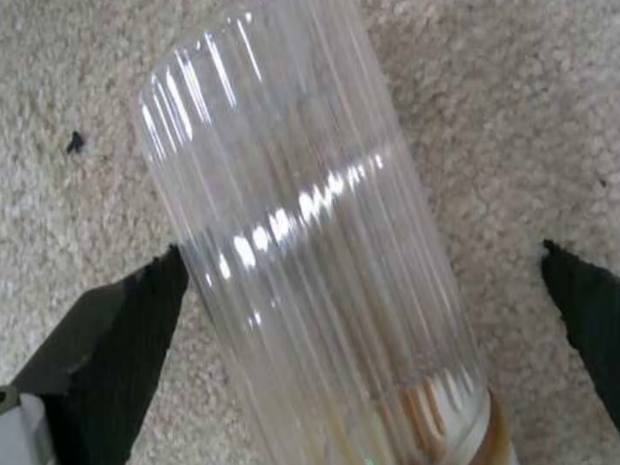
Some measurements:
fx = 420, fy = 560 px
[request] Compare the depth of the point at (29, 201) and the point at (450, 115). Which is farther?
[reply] The point at (29, 201)
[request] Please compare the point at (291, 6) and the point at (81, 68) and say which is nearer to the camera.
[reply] The point at (291, 6)
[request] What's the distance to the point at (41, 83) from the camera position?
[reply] ~0.141 metres
